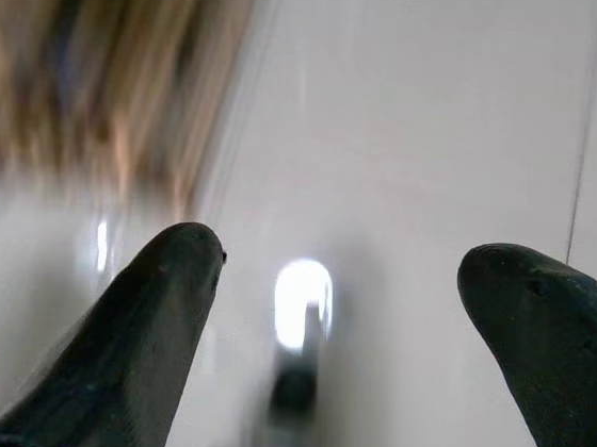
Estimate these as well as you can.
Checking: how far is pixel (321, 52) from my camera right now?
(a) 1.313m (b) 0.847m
(b) 0.847m
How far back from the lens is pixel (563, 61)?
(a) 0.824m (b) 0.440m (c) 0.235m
(a) 0.824m
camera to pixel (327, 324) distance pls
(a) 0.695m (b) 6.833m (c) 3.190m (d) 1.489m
(a) 0.695m
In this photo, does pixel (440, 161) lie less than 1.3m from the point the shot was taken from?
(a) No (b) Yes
(b) Yes
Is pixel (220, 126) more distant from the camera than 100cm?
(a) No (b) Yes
(a) No
